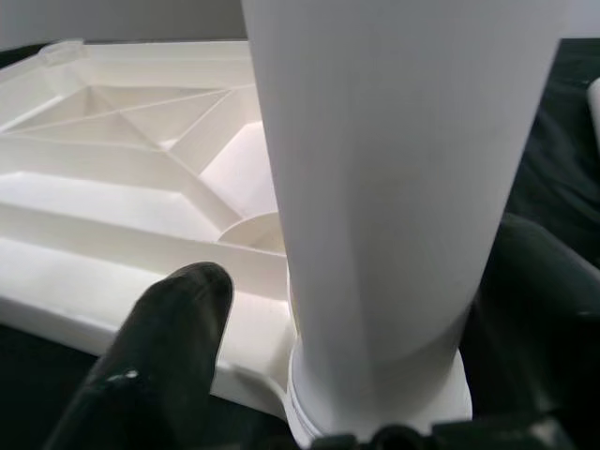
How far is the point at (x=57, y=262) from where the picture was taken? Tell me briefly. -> From where the picture was taken, the point at (x=57, y=262) is about 7.2 inches away.
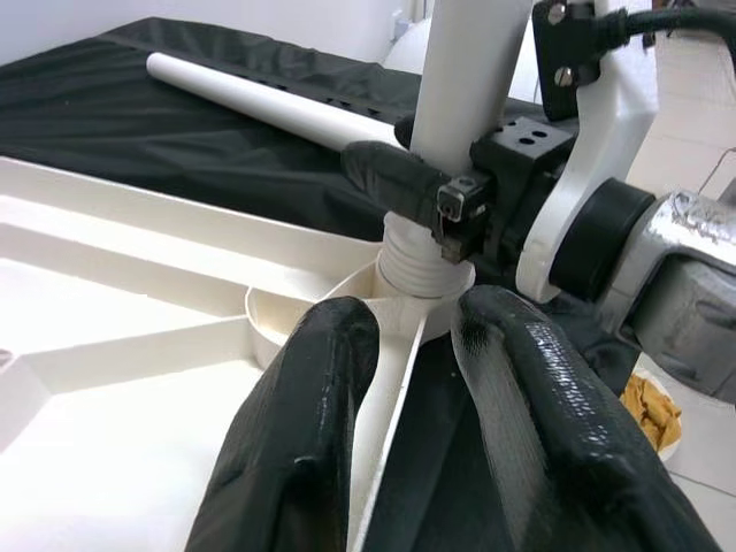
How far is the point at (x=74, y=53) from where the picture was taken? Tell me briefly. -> From where the picture was taken, the point at (x=74, y=53) is about 18.1 inches away.
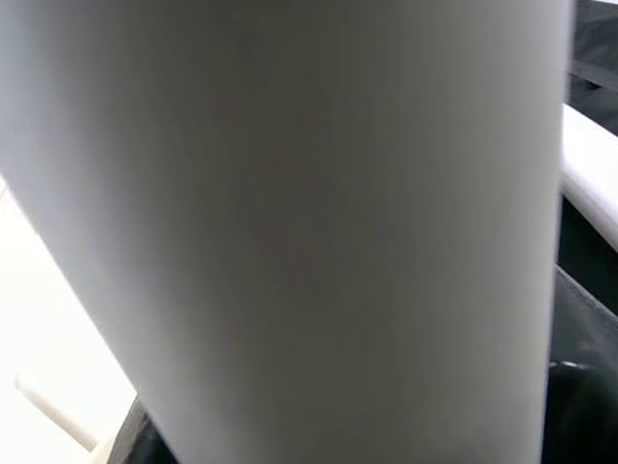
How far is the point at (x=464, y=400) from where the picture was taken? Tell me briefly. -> From where the picture was taken, the point at (x=464, y=400) is about 2.4 inches away.
